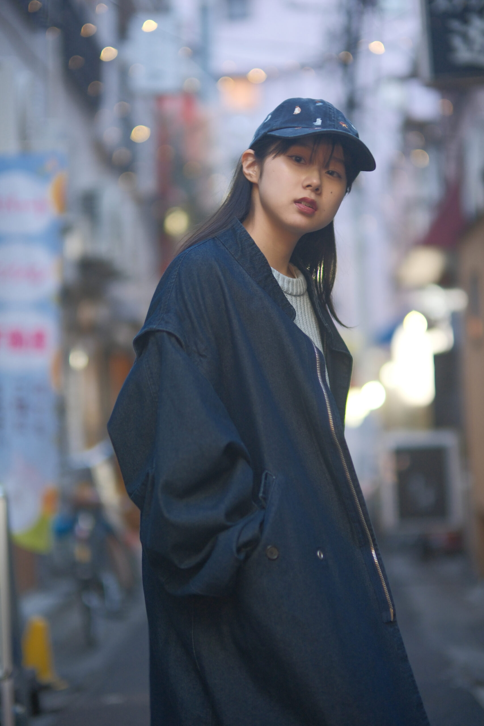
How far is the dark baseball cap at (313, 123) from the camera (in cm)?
247.5
